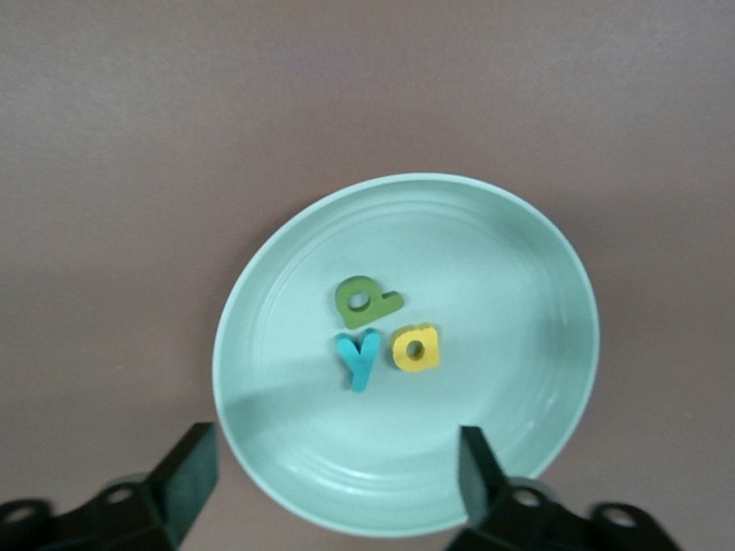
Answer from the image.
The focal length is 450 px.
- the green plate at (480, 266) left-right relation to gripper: Right.
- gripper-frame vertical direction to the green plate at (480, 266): Up.
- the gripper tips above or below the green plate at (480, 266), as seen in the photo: Below.
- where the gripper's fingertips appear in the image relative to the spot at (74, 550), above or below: Above.
